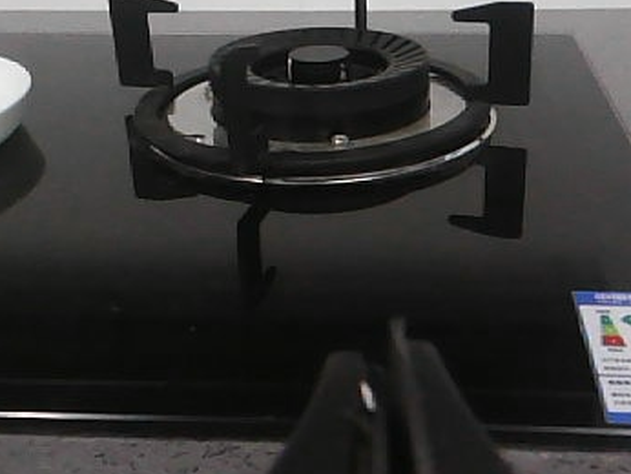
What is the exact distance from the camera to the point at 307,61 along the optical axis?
17.03 inches

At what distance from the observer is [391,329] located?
0.875 ft

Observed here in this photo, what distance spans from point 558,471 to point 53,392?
141 mm

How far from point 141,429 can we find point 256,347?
4.3 cm

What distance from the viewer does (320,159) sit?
0.378 metres

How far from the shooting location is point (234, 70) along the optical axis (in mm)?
413

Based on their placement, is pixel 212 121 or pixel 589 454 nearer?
pixel 589 454

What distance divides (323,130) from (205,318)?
0.138 metres

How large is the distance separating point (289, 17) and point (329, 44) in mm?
240

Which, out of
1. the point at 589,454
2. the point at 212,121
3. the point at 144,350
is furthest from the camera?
the point at 212,121

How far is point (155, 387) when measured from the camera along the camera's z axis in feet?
0.864

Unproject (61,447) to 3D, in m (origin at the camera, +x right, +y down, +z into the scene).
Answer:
(-0.068, 0.056, 0.250)

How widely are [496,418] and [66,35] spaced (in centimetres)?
49.0

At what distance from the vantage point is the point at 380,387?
0.335 feet

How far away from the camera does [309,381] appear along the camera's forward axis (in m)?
0.262

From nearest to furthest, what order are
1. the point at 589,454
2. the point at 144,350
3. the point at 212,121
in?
1. the point at 589,454
2. the point at 144,350
3. the point at 212,121

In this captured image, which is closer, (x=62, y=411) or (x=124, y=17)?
(x=62, y=411)

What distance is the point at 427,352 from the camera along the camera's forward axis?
0.346 feet

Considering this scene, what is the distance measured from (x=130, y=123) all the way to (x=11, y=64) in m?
0.078

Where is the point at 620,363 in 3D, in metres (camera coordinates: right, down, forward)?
(0.088, 0.036, 0.259)

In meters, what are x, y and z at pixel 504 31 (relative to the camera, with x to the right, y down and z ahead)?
(0.088, -0.095, 0.408)

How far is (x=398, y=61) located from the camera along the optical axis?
441mm

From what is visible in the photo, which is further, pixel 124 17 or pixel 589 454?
pixel 124 17
